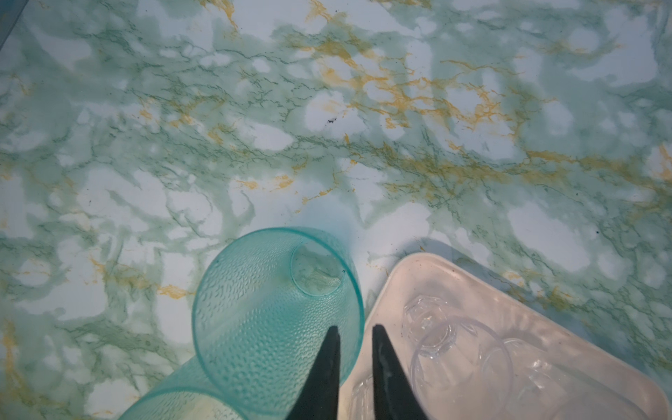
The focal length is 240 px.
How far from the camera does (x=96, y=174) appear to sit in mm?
226

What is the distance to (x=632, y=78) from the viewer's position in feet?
0.740

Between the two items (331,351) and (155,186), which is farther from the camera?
(155,186)

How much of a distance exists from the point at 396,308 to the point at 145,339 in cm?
23.8

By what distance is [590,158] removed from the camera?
8.80 inches

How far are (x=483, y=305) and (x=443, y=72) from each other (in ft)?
0.684

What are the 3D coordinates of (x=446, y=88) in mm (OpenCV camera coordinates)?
(87, -104, 227)

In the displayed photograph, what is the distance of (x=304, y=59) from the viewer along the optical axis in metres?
0.229

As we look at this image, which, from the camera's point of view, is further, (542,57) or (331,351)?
(542,57)

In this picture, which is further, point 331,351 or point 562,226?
point 562,226

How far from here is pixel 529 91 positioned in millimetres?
226

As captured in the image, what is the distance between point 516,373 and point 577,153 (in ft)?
0.657

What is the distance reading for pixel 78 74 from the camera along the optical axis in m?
0.229

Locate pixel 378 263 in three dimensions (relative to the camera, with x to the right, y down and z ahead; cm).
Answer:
(2.2, 5.3, 22.2)

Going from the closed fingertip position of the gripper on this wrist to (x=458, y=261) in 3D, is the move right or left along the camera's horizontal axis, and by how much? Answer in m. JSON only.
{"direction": "right", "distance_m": 0.098}

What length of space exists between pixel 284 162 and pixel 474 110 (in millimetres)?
187

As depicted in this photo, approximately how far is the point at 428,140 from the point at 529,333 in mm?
190

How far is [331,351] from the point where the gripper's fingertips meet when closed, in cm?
2.1

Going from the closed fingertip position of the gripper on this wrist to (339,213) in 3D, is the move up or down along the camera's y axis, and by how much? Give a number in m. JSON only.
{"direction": "up", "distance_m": 0.041}

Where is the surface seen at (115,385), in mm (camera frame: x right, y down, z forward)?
(-223, 158, 220)

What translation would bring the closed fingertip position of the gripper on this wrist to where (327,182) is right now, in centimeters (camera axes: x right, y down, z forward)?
(-2.5, -7.0, 13.1)

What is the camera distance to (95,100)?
22.9cm

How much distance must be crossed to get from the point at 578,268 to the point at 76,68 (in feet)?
1.681

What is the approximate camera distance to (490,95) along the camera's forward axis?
0.742 ft

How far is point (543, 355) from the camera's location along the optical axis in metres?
0.214
